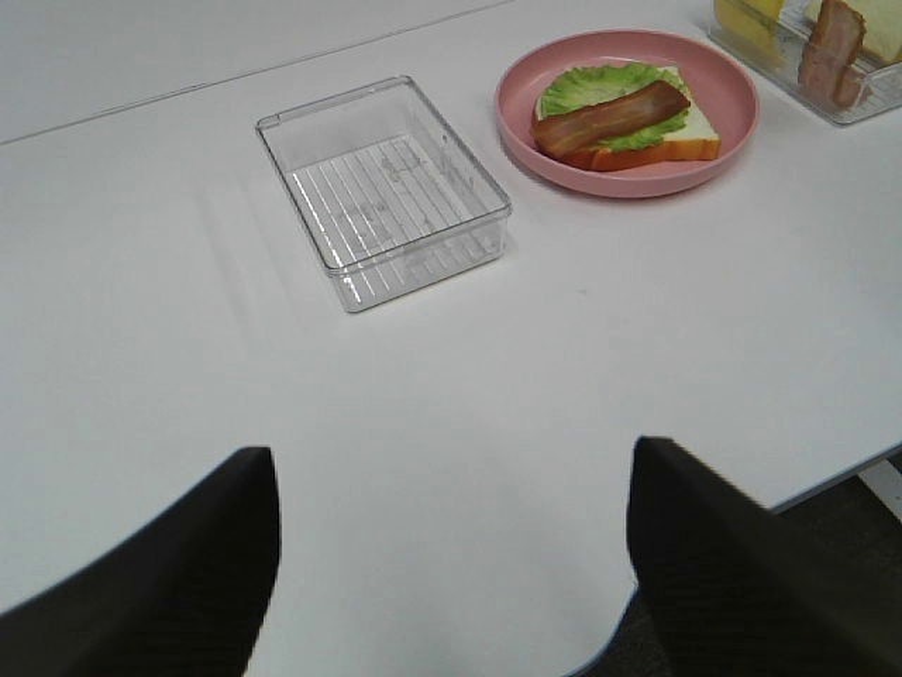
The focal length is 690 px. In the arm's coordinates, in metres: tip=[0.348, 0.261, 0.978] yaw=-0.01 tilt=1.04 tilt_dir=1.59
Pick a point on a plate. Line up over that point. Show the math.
Plate: pixel (634, 185)
Spot straight below the gripper: below the picture
Offset right in the picture ≈ 0.130 m
Offset up in the picture ≈ 0.338 m
Picture right, in the arm's axes = (cos(yaw), sin(yaw)) = (cos(-0.01), sin(-0.01)) = (1.000, -0.010)
Picture up, in the arm's axes = (-sin(yaw), cos(yaw)) = (0.010, 1.000)
Move = offset right * picture right + offset up * picture up = 0.130 * (1.000, -0.010) + 0.338 * (0.010, 1.000) = (0.133, 0.337) m
Goal = tip + move = (0.348, 0.261) + (0.133, 0.337) = (0.481, 0.598) m
Length of the move = sqrt(0.133^2 + 0.337^2) = 0.362 m
Already lined up (within 0.02 m)? 0.362 >= 0.02, so no
